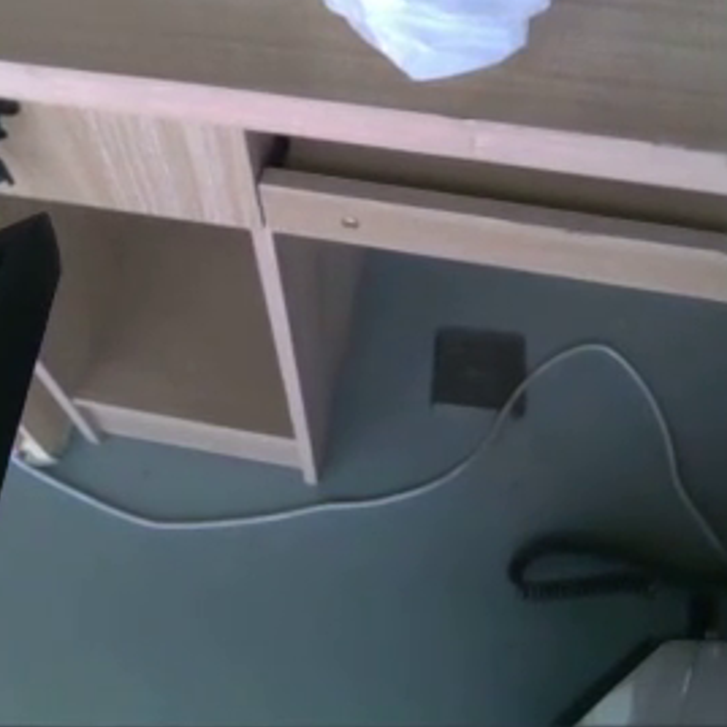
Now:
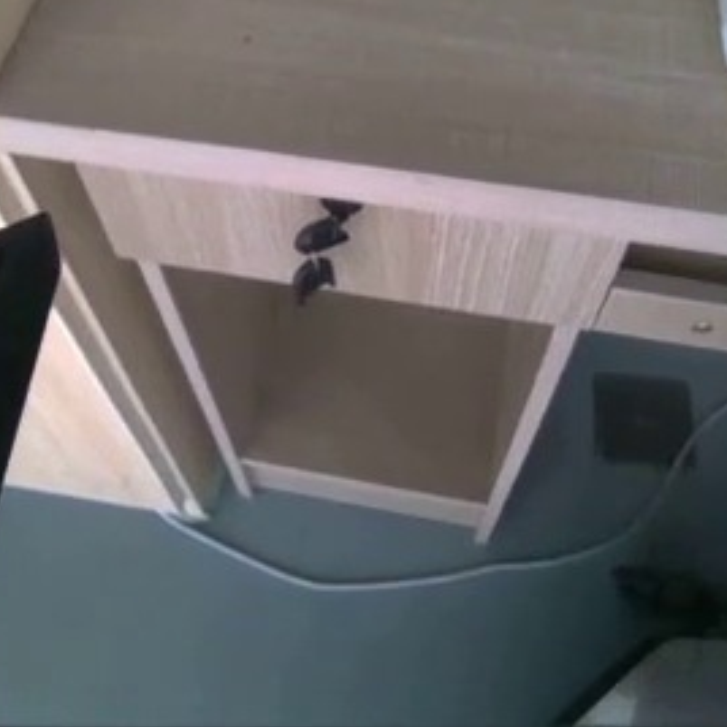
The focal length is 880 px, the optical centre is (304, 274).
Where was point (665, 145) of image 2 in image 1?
[249, 38]
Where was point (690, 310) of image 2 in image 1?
[334, 205]
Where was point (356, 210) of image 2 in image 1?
[16, 108]
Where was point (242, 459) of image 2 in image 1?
[74, 400]
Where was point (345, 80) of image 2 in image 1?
out of view
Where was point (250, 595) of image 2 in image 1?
[91, 533]
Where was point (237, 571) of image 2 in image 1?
[80, 511]
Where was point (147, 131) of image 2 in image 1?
out of view
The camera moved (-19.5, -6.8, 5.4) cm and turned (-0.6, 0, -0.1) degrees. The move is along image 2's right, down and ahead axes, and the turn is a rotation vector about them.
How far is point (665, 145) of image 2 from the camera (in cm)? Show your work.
In image 1: (249, 38)
Lens distortion: small
Corrected for the turn = (249, 38) rotated by (0.6, 0, 0.1) degrees = (249, 28)
Parallax in x = 249 - 665 = -416 px
Pixels from centre = 249 - 304 = -55 px
Depth = (focal length × move right - pixels from centre × move ahead) / parallax = (880 × (-19.5) - (-55) × 5.4) / (-416) = (-17160 - (-297)) / (-416) = -16863 / (-416) = 40.5 cm
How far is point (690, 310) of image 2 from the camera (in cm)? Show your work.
In image 1: (334, 205)
Lens distortion: small
Corrected for the turn = (334, 205) rotated by (0.6, 0, 0.1) degrees = (334, 196)
Parallax in x = 334 - 690 = -356 px
Pixels from centre = 334 - 304 = 30 px
Depth = (focal length × move right - pixels from centre × move ahead) / parallax = (880 × (-19.5) - 30 × 5.4) / (-356) = (-17160 - 162) / (-356) = -17322 / (-356) = 48.7 cm
